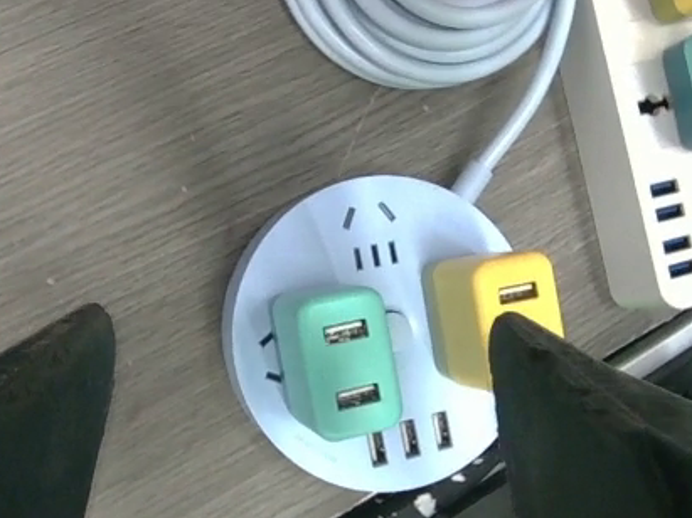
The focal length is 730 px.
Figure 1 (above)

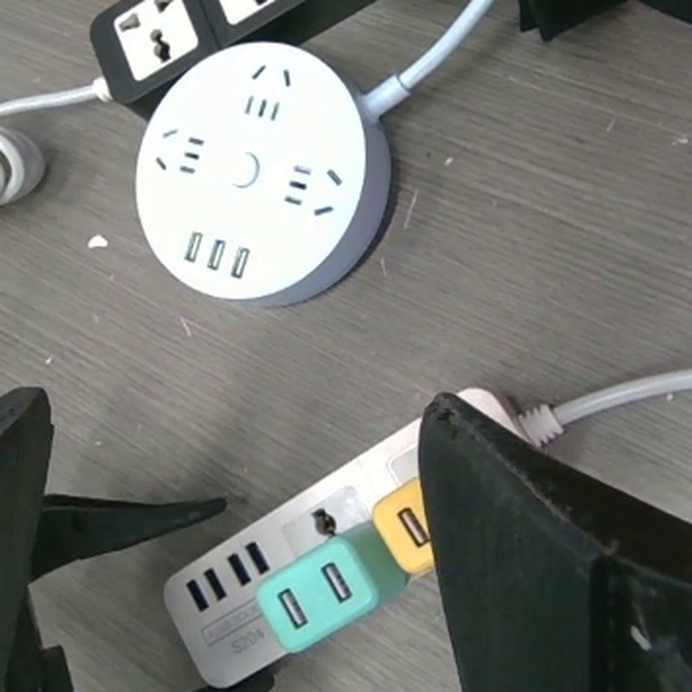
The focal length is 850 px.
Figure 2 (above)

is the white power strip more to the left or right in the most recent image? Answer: Left.
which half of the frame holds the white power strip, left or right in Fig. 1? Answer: Right.
